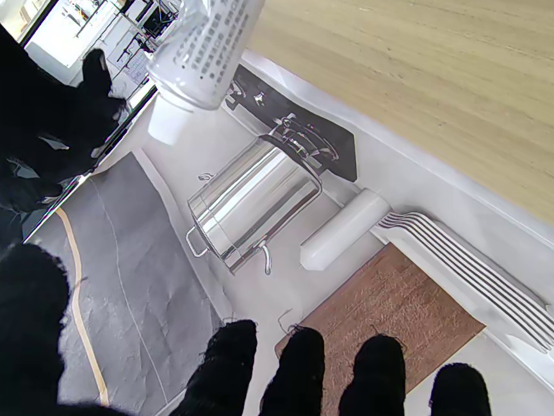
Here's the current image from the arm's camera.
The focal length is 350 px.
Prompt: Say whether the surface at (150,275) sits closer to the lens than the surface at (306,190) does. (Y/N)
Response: N

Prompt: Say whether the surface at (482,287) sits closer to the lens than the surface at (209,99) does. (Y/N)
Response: N

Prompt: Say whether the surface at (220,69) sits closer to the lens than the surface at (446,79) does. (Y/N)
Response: Y

